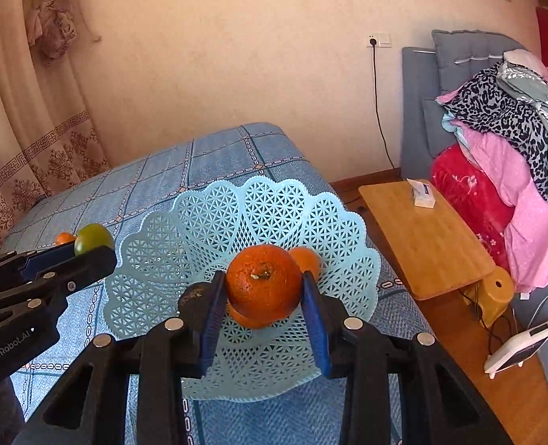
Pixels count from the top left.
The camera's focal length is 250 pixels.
> Need depth of the point at (247, 241) from the camera.
258 mm
> What depth does the camera see the point at (388, 178) at?
1488 mm
> The point at (179, 95) closer than 2000 mm to the lens? Reply YES or NO.
YES
> Is the point at (149, 294) or the point at (279, 170) the nearer one?
The point at (149, 294)
> Distance, the point at (149, 294) to the point at (410, 110)?
1501 mm
> Straight-line distance, the point at (388, 178) to the point at (247, 241)?
1493 mm
